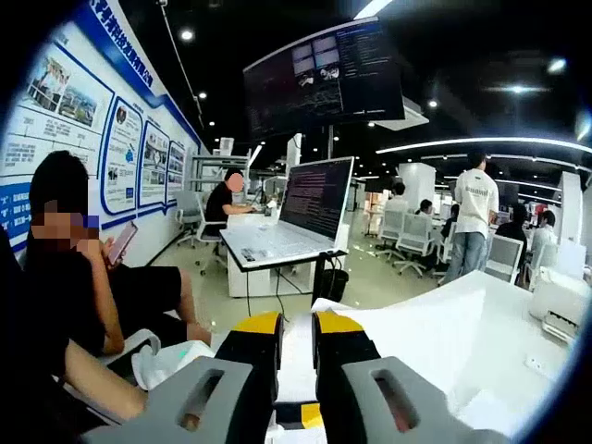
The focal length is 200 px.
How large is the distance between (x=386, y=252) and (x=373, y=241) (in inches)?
48.46

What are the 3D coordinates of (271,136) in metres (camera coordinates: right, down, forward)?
(-0.093, -0.328, 0.671)

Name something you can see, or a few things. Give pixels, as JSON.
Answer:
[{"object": "table", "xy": [504, 370]}, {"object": "seated person", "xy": [84, 277]}]

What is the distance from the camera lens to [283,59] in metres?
0.51

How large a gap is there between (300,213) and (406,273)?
2846mm

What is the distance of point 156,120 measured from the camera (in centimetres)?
186.8

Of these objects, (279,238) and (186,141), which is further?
(186,141)

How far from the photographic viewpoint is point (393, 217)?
294.2 centimetres

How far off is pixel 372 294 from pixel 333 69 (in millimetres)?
2289

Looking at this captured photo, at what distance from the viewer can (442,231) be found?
2.19 m

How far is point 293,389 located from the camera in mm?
218

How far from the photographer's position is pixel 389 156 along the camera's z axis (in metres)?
4.85

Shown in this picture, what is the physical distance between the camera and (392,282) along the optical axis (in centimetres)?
241.9

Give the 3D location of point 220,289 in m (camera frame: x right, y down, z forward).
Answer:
(-0.823, 0.711, 1.926)

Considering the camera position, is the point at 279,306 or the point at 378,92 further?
the point at 279,306

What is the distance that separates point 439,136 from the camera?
3201 mm

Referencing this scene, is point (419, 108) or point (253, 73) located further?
point (419, 108)

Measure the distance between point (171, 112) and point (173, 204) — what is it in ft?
5.59
